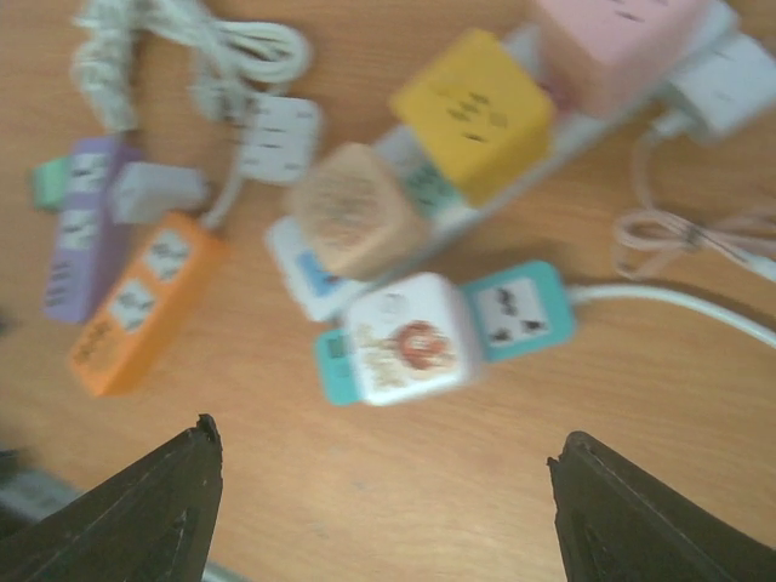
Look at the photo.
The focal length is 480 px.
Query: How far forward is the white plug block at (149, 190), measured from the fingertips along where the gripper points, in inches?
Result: 10 inches
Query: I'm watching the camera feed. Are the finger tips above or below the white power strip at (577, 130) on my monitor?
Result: Below
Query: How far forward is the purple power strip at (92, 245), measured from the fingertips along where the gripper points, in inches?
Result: 12 inches
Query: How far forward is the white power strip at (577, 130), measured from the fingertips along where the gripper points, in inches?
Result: 9 inches
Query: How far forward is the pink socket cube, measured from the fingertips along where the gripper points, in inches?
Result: 7 inches
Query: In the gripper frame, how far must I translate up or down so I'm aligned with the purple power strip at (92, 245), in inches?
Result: Down by 3 inches
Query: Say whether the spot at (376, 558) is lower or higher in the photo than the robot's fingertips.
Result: Lower
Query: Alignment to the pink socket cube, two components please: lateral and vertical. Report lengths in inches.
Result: Right by 4 inches, then up by 3 inches
